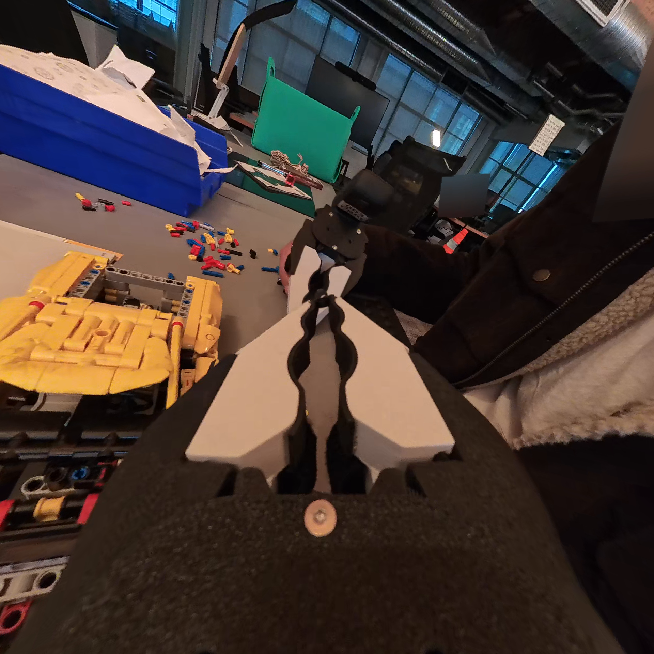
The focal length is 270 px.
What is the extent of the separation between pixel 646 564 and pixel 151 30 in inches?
294.87

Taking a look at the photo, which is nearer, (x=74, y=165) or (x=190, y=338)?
(x=190, y=338)

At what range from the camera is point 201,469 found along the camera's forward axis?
0.200 feet

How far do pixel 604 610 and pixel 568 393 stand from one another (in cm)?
14.9

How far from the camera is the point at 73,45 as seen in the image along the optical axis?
1.020m

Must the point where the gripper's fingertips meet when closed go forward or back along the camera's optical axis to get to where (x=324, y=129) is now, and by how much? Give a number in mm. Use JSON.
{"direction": "forward", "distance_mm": 1017}

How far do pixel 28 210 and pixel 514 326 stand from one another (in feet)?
1.771

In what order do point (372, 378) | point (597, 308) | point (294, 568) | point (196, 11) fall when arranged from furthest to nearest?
point (196, 11) → point (597, 308) → point (372, 378) → point (294, 568)

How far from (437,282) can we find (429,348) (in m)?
0.101

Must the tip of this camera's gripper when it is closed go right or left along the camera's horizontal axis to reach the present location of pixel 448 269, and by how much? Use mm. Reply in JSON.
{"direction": "right", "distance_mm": 181}

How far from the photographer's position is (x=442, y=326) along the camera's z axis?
1.244 feet

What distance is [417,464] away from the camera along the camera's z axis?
0.063 m

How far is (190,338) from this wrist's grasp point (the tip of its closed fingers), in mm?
103

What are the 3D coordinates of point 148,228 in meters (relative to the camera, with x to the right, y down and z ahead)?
(-0.236, -0.130, 0.364)

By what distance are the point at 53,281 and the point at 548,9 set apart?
4.584 meters

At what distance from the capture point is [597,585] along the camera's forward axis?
178 mm

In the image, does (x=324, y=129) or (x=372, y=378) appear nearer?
(x=372, y=378)

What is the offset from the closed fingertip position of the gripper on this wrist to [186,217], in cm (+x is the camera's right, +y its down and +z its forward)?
(-22.0, -15.7, 27.8)

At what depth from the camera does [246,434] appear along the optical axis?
68 mm

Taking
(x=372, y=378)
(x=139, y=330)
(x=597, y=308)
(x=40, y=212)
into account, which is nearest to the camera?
(x=372, y=378)

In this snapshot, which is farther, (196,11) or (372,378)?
(196,11)

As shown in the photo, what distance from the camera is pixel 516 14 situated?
12.227 ft

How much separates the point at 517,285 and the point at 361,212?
0.638ft

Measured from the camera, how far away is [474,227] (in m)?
3.278

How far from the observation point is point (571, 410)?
0.249 m

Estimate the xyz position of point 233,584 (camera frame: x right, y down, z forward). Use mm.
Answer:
(-14, 40, 42)

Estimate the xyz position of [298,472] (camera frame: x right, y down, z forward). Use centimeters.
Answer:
(-2.1, 10.4, 19.6)
